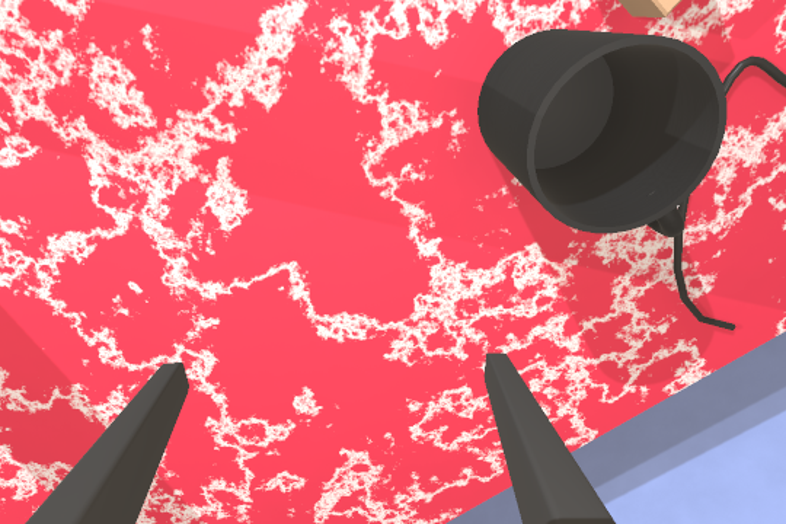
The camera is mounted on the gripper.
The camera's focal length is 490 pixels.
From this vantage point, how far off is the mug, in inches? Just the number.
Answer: 11.2
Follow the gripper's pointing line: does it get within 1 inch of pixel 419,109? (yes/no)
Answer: No
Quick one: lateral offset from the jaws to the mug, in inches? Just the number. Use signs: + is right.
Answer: +5.7
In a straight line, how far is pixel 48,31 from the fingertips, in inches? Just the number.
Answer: 10.6
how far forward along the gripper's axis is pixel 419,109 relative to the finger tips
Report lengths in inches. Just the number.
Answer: 8.1
